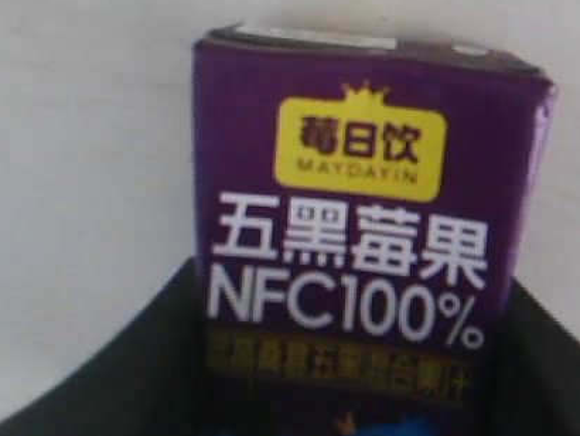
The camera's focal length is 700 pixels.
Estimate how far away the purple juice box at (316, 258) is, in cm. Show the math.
True size ≈ 4.2 cm
Edge pixels: (197, 258), (514, 258)
Size in pixels = 514 − 197 = 317 px
Distance from the camera = focal length × true size / size in pixels = 700 × 4.2 / 317 = 9.3 cm
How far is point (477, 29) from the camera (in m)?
0.12
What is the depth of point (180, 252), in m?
0.14
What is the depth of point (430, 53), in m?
0.10
